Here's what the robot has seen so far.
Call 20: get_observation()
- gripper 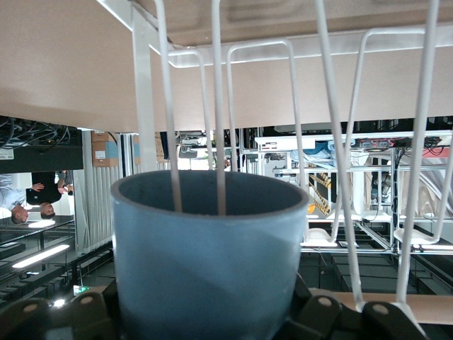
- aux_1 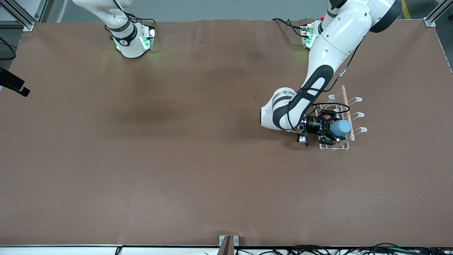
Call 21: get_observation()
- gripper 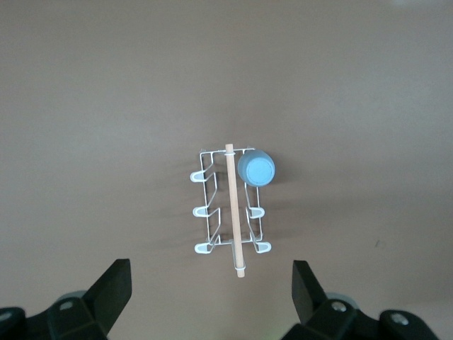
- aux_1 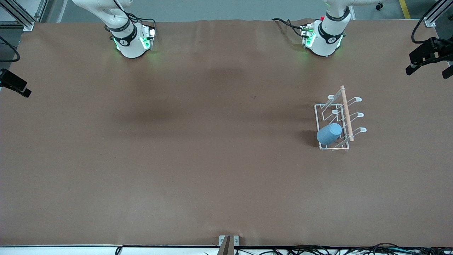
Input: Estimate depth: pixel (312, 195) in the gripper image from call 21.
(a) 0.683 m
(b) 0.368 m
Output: a
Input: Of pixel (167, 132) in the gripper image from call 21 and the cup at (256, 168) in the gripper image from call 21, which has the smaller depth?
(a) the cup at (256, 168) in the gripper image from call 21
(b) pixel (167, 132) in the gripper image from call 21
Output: a
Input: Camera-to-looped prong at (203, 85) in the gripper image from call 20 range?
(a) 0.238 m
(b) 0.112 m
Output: a
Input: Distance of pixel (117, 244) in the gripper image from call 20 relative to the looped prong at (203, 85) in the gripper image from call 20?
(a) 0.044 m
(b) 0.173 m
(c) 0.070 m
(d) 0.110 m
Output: b
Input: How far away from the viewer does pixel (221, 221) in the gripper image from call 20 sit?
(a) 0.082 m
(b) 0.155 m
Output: a
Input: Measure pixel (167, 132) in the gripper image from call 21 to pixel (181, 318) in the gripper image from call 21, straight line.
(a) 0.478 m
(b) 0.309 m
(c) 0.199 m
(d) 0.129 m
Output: a
